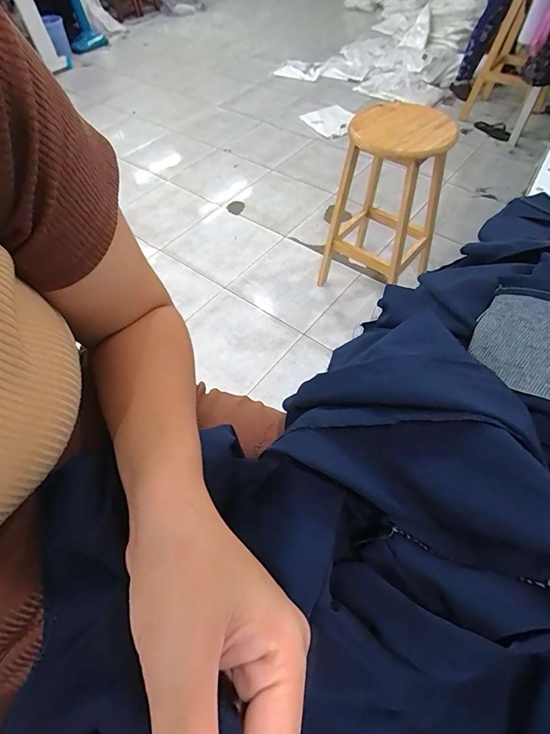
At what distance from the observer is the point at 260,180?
5.735 ft

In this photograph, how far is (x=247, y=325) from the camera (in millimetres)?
1349

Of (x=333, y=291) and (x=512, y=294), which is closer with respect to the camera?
(x=512, y=294)

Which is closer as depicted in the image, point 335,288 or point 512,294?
point 512,294

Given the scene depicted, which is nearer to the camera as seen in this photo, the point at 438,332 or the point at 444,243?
the point at 438,332

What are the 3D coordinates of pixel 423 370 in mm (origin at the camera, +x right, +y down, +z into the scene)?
(110, 1, 285)

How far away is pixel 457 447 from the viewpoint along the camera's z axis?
0.820 feet

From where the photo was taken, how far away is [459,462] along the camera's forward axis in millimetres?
247

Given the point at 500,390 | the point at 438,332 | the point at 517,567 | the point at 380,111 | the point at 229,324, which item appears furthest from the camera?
the point at 229,324

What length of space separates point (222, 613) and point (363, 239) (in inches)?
60.11

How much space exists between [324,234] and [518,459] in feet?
4.883

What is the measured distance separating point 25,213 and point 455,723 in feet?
1.248

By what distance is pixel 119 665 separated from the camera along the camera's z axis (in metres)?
0.176

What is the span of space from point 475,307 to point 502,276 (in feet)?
0.125

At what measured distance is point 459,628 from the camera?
0.642 ft

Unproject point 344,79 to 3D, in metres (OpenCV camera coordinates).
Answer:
(0.408, -1.692, 2.178)

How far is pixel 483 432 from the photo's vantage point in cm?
24.7

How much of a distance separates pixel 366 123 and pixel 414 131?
20.1cm

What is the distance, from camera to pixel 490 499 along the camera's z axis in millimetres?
232

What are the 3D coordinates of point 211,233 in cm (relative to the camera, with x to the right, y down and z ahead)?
(-27.3, -58.1, 163.3)

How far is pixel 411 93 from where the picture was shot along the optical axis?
2.276 metres

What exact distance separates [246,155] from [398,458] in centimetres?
200.2

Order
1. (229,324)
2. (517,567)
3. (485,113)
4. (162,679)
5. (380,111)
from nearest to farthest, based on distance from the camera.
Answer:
1. (162,679)
2. (517,567)
3. (380,111)
4. (229,324)
5. (485,113)
